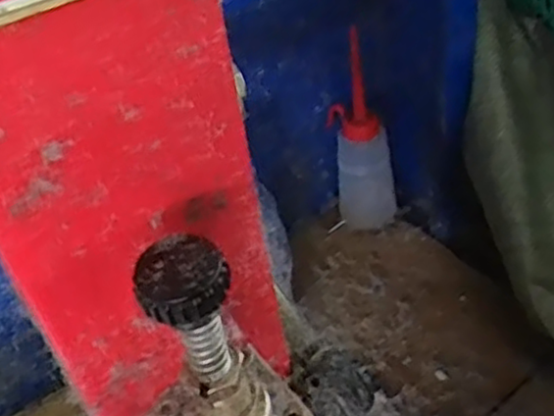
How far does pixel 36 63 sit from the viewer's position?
0.405 ft

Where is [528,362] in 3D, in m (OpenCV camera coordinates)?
(0.186, 0.114, 0.526)

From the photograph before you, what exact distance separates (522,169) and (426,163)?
11.9 cm

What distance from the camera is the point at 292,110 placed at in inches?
23.90

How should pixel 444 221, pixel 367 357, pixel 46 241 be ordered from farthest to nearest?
pixel 444 221, pixel 367 357, pixel 46 241

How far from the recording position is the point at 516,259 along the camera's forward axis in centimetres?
50.1

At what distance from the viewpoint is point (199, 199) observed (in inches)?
6.51

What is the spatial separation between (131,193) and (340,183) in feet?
1.68

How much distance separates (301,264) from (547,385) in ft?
0.73

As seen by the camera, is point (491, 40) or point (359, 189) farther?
point (359, 189)

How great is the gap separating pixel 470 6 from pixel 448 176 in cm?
14.7

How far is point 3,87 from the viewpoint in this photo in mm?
122

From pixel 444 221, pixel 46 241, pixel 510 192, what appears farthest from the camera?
pixel 444 221

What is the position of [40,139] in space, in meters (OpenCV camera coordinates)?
(-0.043, -0.012, 0.131)

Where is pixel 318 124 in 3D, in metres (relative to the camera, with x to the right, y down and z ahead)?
(0.036, -0.073, 0.629)

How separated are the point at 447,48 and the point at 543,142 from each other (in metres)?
0.10

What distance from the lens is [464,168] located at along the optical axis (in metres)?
0.56

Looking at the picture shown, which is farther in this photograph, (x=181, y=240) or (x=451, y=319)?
(x=451, y=319)

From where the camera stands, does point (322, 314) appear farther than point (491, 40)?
Yes

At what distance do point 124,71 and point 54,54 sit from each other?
0.046ft

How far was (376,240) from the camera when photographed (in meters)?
0.65

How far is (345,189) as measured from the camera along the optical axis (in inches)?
25.83

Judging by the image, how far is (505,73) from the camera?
0.53 metres
